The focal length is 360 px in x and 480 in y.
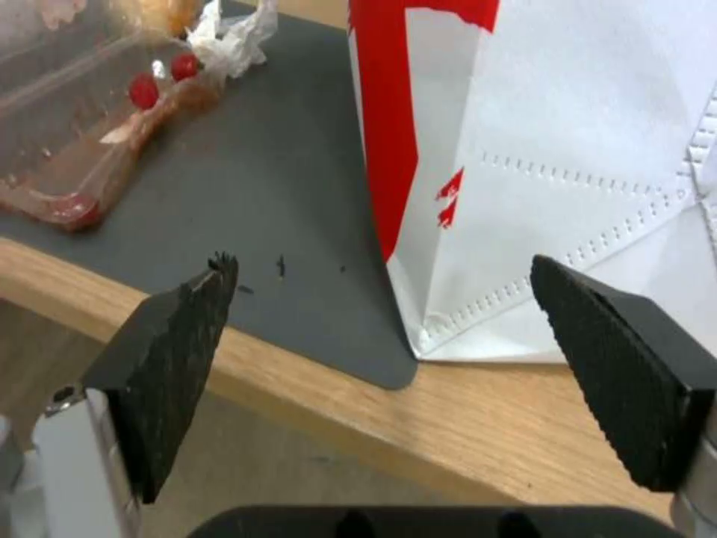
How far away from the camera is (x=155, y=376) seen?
0.252ft

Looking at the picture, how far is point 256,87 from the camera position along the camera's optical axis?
14.54 inches

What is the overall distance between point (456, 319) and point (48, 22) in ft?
1.55

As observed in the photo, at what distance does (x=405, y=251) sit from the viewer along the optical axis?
0.628 ft

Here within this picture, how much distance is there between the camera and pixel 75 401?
64 millimetres

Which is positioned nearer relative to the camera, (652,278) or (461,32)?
(461,32)

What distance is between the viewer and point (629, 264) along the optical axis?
6.50 inches

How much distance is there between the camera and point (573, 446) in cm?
18.7

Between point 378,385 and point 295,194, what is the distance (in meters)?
0.14

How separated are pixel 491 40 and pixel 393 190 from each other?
0.244 feet

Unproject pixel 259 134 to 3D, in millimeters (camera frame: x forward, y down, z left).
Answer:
(321, -90, 88)

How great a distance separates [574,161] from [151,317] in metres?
0.15

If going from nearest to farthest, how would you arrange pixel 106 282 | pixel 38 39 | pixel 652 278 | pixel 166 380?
pixel 166 380 < pixel 652 278 < pixel 106 282 < pixel 38 39

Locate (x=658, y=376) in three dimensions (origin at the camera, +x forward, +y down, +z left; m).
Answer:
(0.073, 0.016, -0.061)

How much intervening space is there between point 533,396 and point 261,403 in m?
0.15

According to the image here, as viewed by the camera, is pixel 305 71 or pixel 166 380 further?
pixel 305 71

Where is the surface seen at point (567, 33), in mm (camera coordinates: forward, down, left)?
(124, -61, -72)

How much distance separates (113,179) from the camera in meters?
0.24

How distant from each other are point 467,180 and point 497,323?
65 millimetres

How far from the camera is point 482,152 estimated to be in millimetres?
146

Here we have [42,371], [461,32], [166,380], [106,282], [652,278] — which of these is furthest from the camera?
[42,371]

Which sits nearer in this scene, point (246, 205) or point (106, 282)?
point (106, 282)

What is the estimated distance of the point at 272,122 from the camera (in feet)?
1.10
